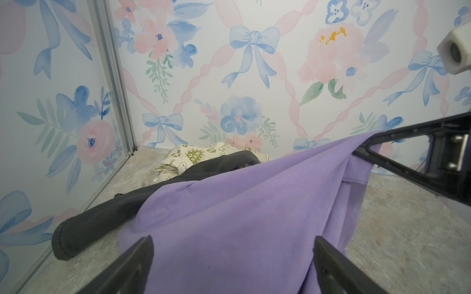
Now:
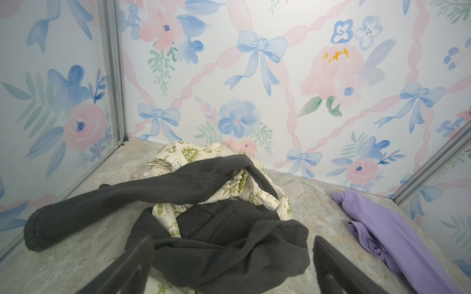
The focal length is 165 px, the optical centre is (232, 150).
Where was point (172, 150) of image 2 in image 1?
[177, 154]
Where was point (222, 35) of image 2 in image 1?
[213, 35]
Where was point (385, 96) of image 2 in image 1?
[392, 70]
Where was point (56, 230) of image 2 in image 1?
[79, 240]
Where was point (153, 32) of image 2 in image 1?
[147, 43]
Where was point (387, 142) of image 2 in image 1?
[400, 119]
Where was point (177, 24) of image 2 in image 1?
[169, 31]
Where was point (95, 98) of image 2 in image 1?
[102, 114]
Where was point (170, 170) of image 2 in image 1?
[177, 173]
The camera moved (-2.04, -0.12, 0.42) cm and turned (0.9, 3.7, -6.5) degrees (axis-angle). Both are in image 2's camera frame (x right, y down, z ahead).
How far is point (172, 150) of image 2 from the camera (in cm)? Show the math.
Same point in image 1: (177, 154)
Lens distortion: small
Corrected for the turn = (177, 154) rotated by (-0.9, -3.7, 6.5) degrees = (165, 150)
Shift in x = 165 - 172 = -7 px, too small to triangulate
Depth ≈ 42.3 cm
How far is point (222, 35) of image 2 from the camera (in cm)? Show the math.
Same point in image 1: (213, 35)
Lens distortion: small, but non-square pixels can throw off triangulation
Depth ≈ 46.5 cm
